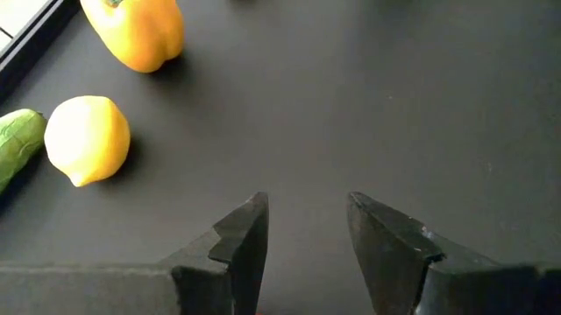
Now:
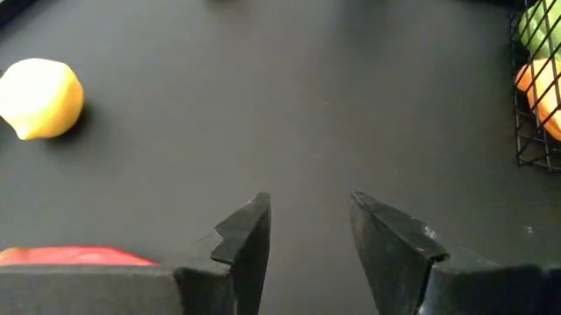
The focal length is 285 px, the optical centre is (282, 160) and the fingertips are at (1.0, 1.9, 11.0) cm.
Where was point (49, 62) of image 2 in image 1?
[91, 98]
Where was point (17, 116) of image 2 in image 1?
[68, 163]
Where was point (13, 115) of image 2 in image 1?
[64, 163]
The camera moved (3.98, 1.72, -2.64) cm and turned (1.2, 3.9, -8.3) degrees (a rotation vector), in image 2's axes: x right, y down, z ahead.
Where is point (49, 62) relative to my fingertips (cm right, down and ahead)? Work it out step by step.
Same point in image 1: (91, 98)
Lens distortion: small
Without the rotation = (91, 98) rotated by (-1.2, -3.9, 8.3) degrees = (74, 72)
Disparity in x = 74 − 49 = 25 px
Pixels from centre = 74 − 282 = -208 px
Depth = (focal length × move right − pixels from centre × move ahead) / disparity = (285 × 3.98 − (-208) × (-2.64)) / 25 = (1134.3 − 549.12) / 25 = 585.18 / 25 = 23.4 cm
Right of the camera ≈ -19.5 cm
Down from the camera ≈ -8.2 cm
From the fingertips = (right, down, depth) − fingertips = (-19.5, -8.2, 23.4) − (1.0, 1.9, 11.0) = (-20.5, -10.1, 12.4) cm
Between the fingers? no
